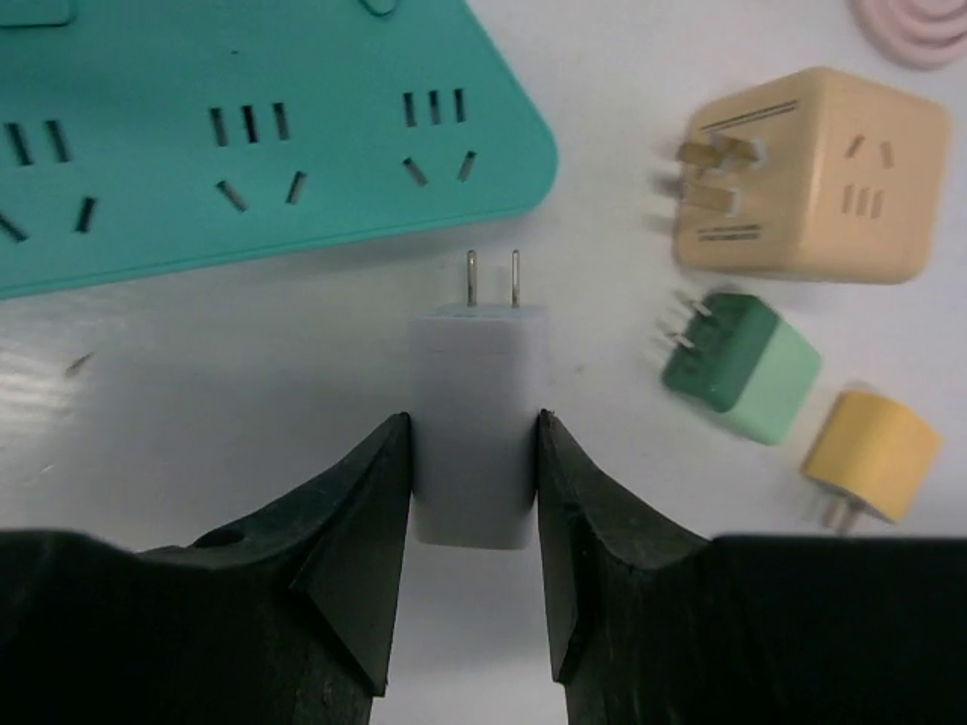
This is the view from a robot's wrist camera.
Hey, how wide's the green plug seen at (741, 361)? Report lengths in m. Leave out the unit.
0.047
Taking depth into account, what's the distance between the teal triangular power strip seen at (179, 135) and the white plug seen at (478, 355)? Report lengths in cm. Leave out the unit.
7.7
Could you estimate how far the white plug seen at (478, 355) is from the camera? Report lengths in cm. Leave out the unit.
13.3
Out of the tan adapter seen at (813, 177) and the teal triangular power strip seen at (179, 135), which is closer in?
teal triangular power strip
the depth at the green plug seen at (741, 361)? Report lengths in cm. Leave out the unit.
19.9
